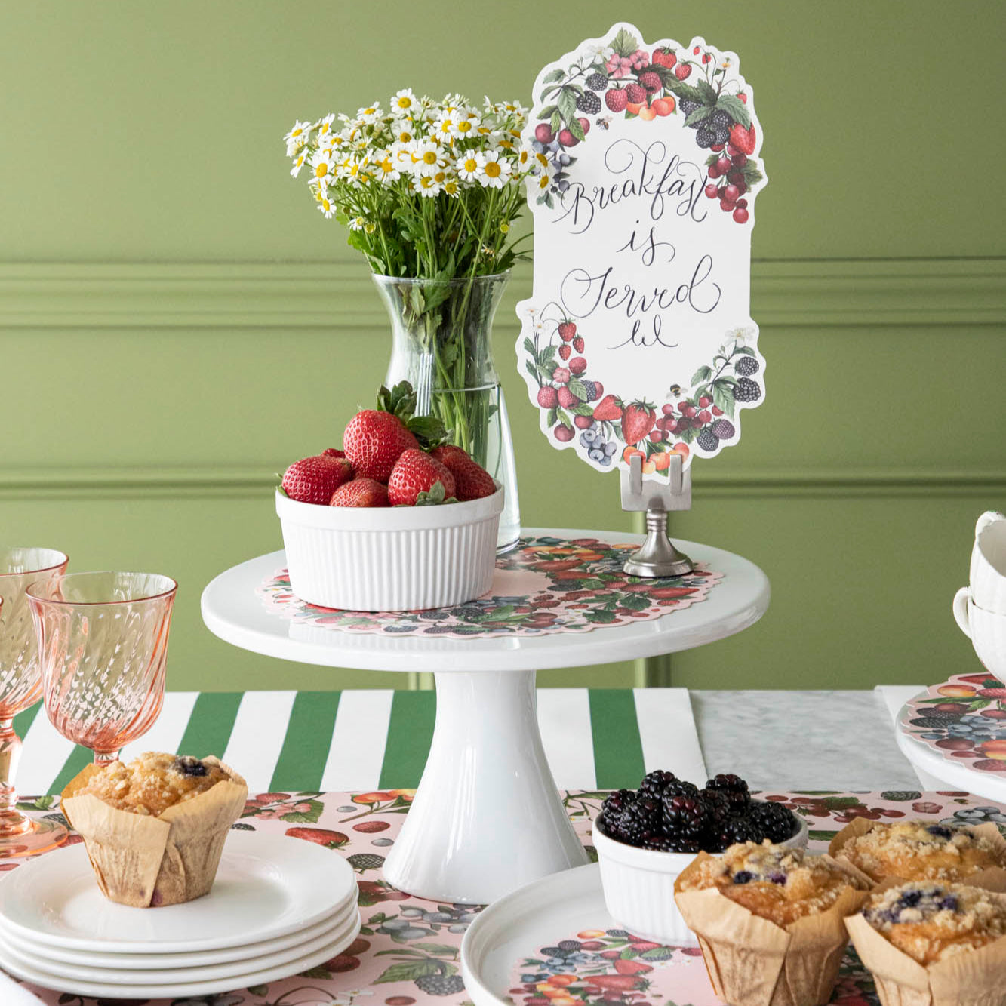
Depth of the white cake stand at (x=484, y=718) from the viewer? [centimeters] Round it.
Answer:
113 centimeters.
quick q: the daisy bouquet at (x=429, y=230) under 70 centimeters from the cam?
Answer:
No
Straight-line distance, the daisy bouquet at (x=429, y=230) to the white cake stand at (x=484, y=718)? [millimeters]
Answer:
Just about 268 millimeters.
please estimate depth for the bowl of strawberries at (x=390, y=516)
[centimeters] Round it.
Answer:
105 centimeters or so.
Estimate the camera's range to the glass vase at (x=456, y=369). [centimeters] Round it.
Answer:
The camera is 116 centimeters from the glass vase at (x=456, y=369).
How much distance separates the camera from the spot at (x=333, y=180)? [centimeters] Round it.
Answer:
It's roughly 114 centimeters from the lens.
